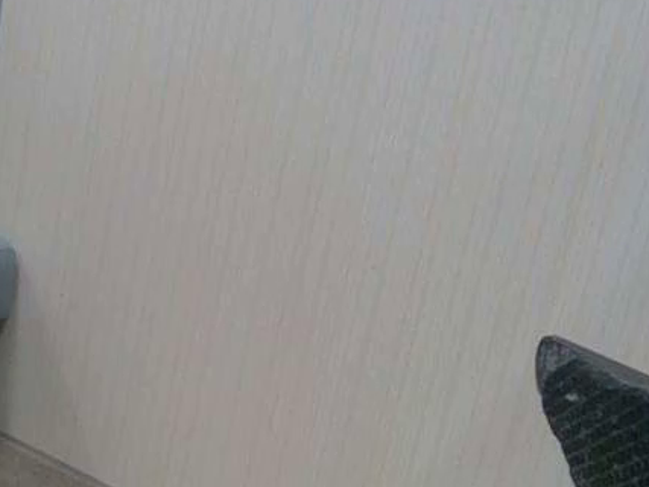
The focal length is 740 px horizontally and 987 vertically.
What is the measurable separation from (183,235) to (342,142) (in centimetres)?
28.0

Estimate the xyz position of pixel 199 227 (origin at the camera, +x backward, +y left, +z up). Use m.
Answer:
(-1.212, 0.205, 0.020)

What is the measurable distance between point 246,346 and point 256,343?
0.016 meters

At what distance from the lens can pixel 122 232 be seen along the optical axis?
4.054 ft

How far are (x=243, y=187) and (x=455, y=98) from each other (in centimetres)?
32.4

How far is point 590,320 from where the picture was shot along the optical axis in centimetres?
111.1

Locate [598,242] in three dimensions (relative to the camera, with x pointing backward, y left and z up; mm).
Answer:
(-1100, -358, -4)

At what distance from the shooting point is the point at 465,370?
1.157 m

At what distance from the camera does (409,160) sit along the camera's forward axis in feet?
3.756

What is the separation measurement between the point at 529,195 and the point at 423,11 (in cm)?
24.2

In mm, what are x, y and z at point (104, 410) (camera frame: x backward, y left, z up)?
(-1263, 389, -220)

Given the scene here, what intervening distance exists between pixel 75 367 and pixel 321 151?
518mm

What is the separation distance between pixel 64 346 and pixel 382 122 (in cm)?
61.3

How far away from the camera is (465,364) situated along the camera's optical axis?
1.156 m

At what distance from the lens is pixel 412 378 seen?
1171mm

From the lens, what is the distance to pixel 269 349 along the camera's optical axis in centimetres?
120.7

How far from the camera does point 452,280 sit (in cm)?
114.8

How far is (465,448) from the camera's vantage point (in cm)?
116.6
